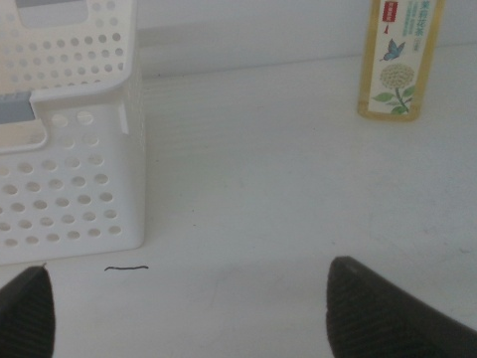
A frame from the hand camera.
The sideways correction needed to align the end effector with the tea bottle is 198 millimeters to the right.
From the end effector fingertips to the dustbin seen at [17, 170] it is 190 millimeters.
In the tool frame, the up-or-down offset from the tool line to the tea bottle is 27 millimeters up.
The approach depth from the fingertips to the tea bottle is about 317 millimeters.
